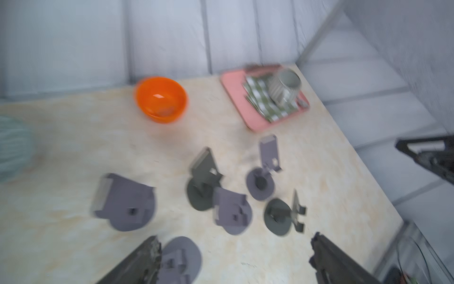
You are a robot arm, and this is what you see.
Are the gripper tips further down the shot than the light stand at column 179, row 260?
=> no
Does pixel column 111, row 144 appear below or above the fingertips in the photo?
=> above
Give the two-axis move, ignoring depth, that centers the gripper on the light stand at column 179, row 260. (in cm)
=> 10.2 cm to the left; 22.4 cm down
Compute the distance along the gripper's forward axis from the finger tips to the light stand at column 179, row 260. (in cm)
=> 11.9 cm
